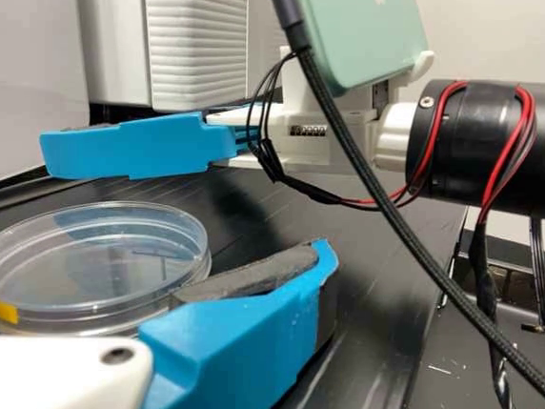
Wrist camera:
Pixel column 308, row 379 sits 14.6 cm from the camera.
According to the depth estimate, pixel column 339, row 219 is 28.2 cm from the camera.
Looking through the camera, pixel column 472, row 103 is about 17.6 cm away.
